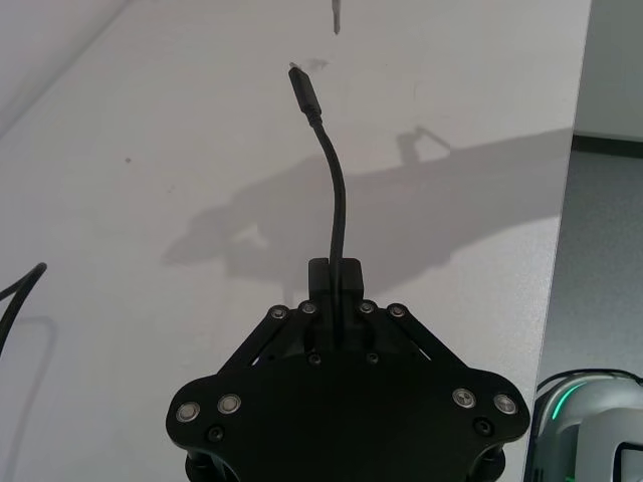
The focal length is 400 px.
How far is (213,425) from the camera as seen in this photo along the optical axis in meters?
0.100

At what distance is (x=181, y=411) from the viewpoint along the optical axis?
10.3 cm
